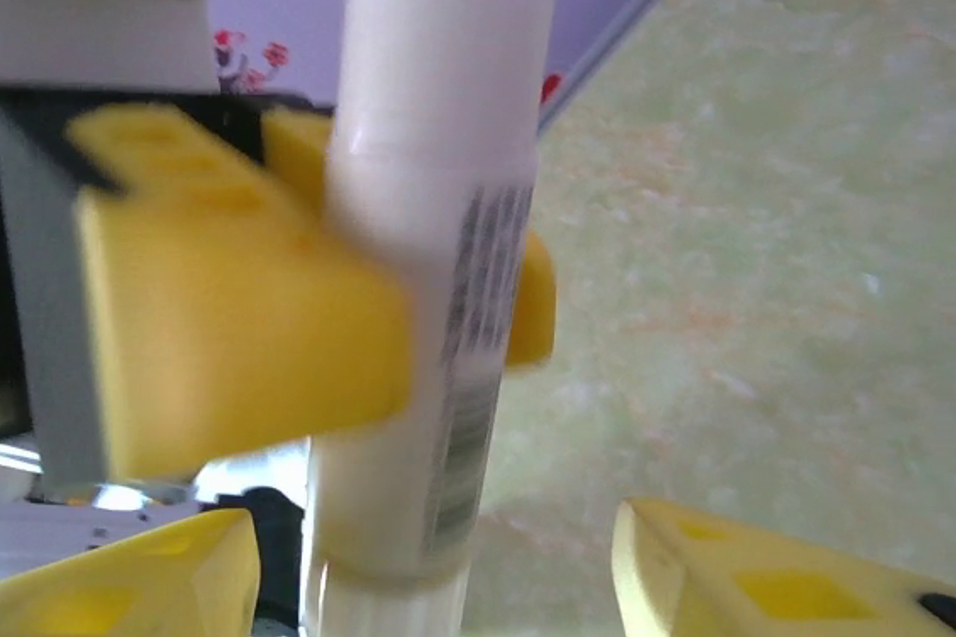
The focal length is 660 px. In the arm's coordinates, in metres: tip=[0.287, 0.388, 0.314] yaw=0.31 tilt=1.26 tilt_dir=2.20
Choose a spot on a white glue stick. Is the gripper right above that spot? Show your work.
White glue stick: pixel (434, 146)
Spot straight below the gripper: (434, 534)
Offset right in the image ≈ 0.037 m
Offset up in the image ≈ 0.023 m
Image right, in the arm's axes = (cos(yaw), sin(yaw)) = (cos(0.31), sin(0.31)) = (0.952, 0.305)
Image up, in the arm's axes = (-sin(yaw), cos(yaw)) = (-0.305, 0.952)
Move = offset right × image right + offset up × image up = 0.037 × (0.952, 0.305) + 0.023 × (-0.305, 0.952) = (0.028, 0.033) m
New position = tip + move = (0.287, 0.388) + (0.028, 0.033) = (0.315, 0.421) m
Length of the move = √(0.028² + 0.033²) = 0.043 m
Lined up (within 0.02 m)? 0.043 ≥ 0.02, so no
